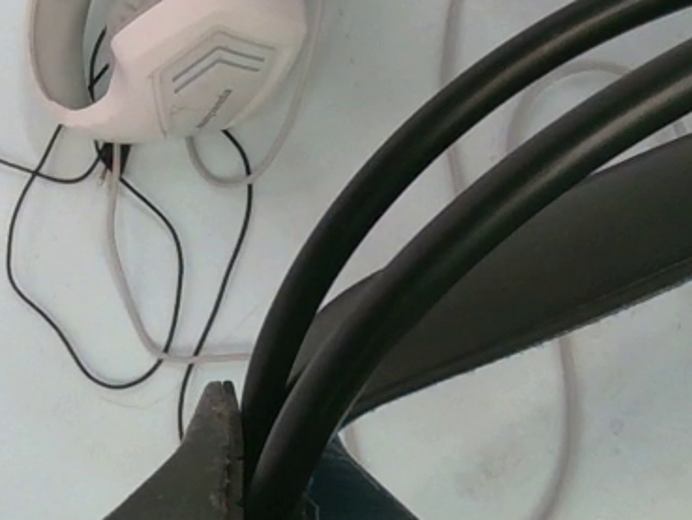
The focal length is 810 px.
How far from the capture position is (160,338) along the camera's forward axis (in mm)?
466

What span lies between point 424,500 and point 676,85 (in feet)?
1.10

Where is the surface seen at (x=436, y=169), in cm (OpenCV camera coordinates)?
(4.6, -4.6, 42.7)

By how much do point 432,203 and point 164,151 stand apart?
0.578ft

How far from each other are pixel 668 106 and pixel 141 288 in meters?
0.43

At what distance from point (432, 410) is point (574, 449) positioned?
0.224 ft

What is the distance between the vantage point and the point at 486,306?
98 mm

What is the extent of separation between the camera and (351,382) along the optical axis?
0.288ft

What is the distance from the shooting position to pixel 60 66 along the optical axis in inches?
19.57

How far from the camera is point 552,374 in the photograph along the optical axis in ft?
1.25

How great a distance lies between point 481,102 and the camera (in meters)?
0.10

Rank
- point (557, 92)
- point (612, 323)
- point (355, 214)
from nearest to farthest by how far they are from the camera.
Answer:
1. point (355, 214)
2. point (612, 323)
3. point (557, 92)

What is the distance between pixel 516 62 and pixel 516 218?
0.03 meters

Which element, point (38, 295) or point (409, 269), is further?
point (38, 295)

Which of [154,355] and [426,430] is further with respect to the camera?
[154,355]

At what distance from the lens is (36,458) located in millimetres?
481

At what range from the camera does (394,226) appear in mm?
427

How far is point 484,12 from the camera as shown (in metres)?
0.44

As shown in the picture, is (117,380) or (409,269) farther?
(117,380)

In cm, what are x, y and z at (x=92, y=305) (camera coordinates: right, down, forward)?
(-15.8, 2.8, 49.0)

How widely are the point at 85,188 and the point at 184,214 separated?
0.268 ft

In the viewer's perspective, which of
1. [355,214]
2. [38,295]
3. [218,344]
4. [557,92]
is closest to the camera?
[355,214]

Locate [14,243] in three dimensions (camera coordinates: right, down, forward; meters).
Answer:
(-0.223, -0.011, 0.525)
